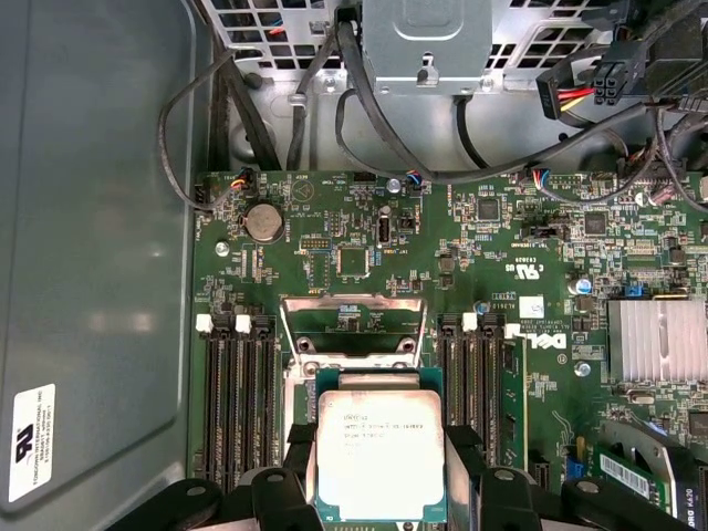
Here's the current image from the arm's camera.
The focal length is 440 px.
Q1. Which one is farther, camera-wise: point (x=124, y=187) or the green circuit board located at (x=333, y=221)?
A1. the green circuit board located at (x=333, y=221)

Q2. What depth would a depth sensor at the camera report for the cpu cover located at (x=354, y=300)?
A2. around 238 millimetres

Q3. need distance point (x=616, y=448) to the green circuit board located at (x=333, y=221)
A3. around 174 millimetres

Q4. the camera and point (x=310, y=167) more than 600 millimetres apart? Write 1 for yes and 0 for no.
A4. 0

